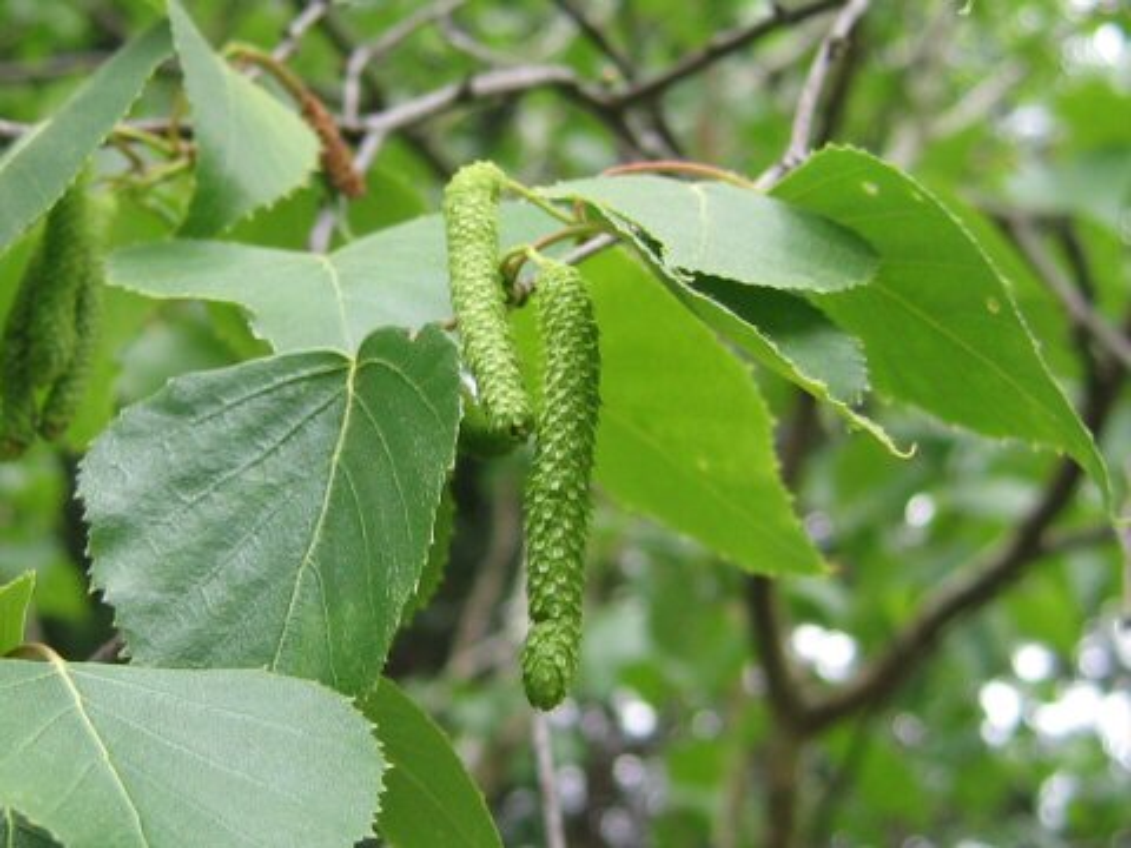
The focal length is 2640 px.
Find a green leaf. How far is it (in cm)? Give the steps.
Position in the image: (316, 281)
Edge pixels: (114, 281), (543, 229)
Apparent size = √((543 − 114)² + (281 − 229)²) = 432 px
Physical size ≈ 4.1 cm
Distance from the camera = focal length × physical size / apparent size = 2640 × 4.1 / 432 = 25.1 cm
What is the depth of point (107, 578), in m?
0.222
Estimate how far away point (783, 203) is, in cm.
25.0
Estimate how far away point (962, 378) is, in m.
0.256
